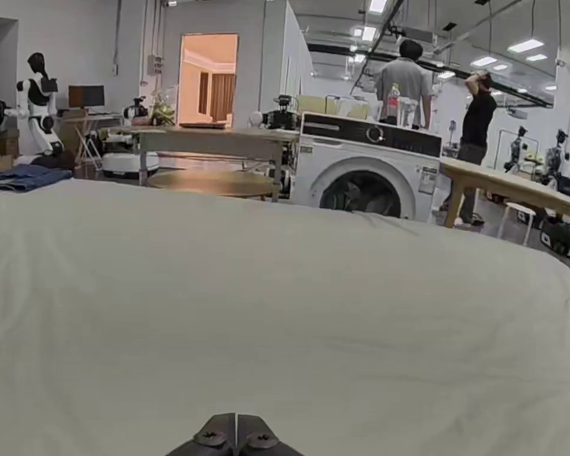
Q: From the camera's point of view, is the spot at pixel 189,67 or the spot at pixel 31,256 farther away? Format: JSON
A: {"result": "spot at pixel 189,67"}
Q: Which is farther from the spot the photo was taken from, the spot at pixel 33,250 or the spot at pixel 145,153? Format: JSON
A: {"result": "spot at pixel 145,153"}
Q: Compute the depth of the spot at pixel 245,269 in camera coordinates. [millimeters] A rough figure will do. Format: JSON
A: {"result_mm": 519}
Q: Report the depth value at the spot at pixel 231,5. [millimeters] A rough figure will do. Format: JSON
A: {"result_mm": 5491}
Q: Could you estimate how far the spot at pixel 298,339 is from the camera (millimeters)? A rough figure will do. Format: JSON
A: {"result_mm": 368}
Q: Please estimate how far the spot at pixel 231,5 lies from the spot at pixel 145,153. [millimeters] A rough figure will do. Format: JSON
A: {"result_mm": 5313}
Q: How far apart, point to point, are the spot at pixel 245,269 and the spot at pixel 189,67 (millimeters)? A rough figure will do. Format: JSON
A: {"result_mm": 6841}
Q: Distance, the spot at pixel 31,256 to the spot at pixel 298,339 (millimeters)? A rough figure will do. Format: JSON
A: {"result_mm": 451}
